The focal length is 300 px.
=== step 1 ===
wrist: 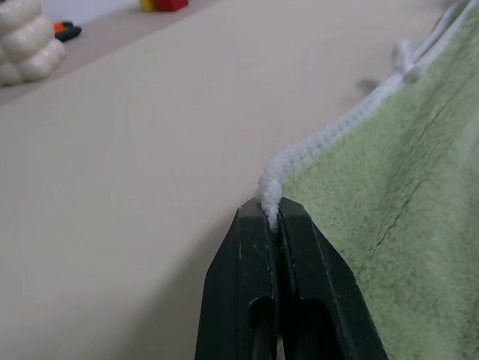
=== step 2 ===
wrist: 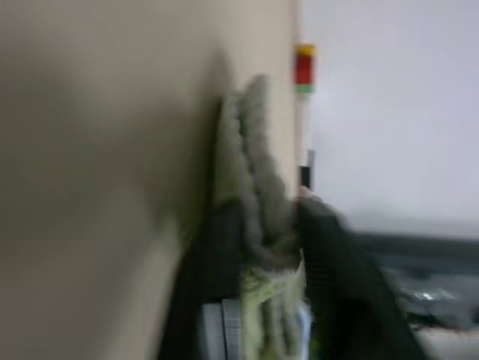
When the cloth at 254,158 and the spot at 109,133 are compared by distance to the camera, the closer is the spot at 109,133.
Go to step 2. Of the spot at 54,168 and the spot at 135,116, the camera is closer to the spot at 54,168.
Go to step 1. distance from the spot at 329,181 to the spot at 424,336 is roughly 2.1 inches
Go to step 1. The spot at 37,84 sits 13.9 inches from the camera.
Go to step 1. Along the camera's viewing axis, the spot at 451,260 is 3.4 inches out.
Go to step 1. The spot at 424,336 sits 3.0 inches from the camera.
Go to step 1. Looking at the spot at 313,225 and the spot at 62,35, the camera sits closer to the spot at 313,225.
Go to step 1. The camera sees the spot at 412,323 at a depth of 3.1 inches.
